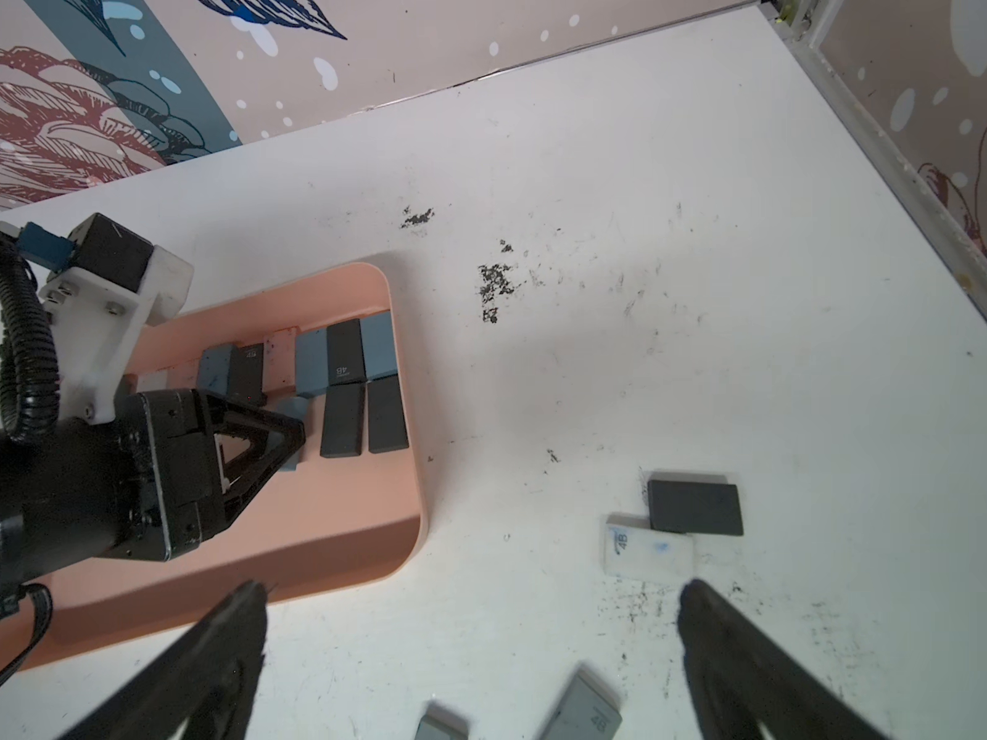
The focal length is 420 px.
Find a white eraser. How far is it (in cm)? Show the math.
Pixel: (644, 554)
Opposite edges: (602, 543), (693, 557)
Span in pixels = sqrt((693 - 602)^2 + (557 - 543)^2) = 92 px
Actual span ≈ 4.7 cm
Depth = focal length * actual span / span in pixels = 420 * 4.7 / 92 = 21.5 cm
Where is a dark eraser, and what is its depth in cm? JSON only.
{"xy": [694, 507], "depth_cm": 22.6}
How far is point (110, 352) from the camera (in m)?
0.185
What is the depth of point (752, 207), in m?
0.300
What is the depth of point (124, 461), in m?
0.174
